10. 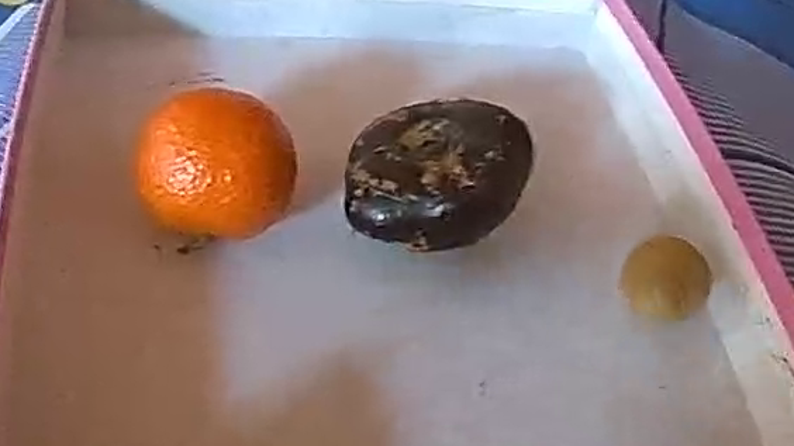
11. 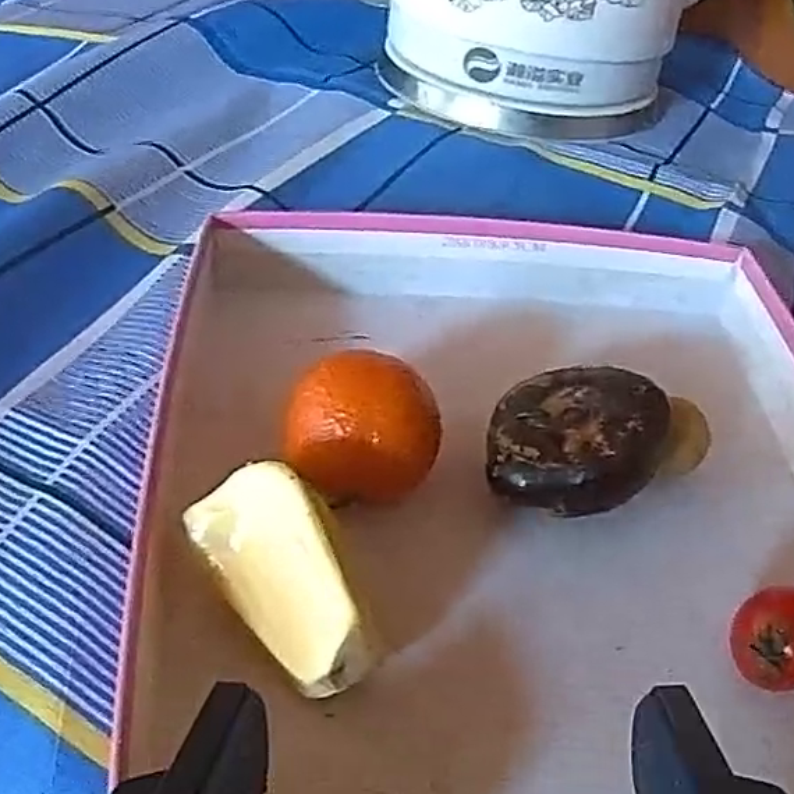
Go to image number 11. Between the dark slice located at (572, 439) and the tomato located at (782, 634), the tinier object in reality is the tomato.
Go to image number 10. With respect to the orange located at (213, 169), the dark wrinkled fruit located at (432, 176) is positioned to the right in the frame.
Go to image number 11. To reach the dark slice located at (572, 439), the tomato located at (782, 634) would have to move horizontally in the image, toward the left.
